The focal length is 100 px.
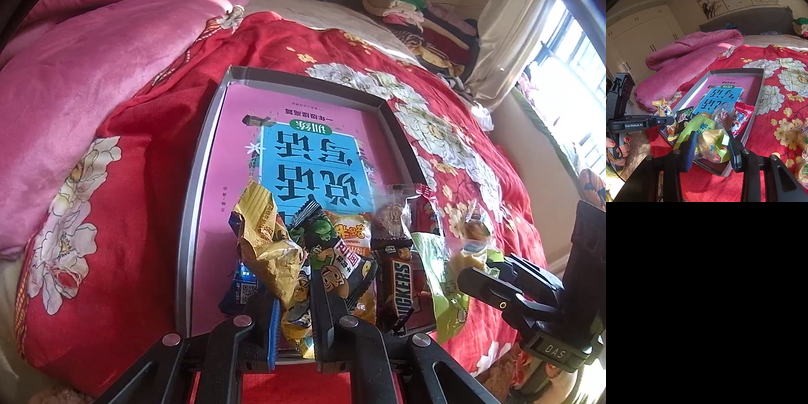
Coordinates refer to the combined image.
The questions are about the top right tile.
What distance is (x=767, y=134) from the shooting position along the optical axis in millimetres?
138

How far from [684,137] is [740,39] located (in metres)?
0.974

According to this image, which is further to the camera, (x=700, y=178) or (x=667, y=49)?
(x=667, y=49)

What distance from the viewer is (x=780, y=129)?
13.0 centimetres

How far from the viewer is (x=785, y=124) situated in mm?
131

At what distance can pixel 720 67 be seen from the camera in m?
0.444

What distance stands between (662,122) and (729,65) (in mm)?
381

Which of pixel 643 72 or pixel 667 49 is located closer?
pixel 667 49

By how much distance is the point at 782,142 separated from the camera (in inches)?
4.42

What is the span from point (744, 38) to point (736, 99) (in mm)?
1348

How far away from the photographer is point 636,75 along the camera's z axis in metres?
1.674

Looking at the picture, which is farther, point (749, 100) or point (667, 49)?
point (667, 49)

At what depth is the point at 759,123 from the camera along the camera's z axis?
16.8cm

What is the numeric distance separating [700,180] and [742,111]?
149mm

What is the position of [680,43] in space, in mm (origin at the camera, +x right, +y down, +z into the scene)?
(-238, -510, 703)

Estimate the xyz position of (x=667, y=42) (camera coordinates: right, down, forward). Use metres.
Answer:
(-1.075, -1.618, 2.093)

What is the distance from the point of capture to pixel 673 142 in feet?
0.652
